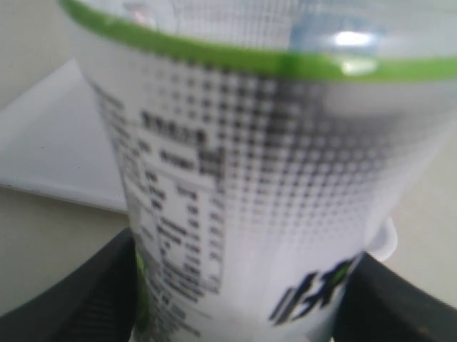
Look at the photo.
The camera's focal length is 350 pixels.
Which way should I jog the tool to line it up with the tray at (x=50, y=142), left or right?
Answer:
Left
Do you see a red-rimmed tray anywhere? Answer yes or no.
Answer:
No
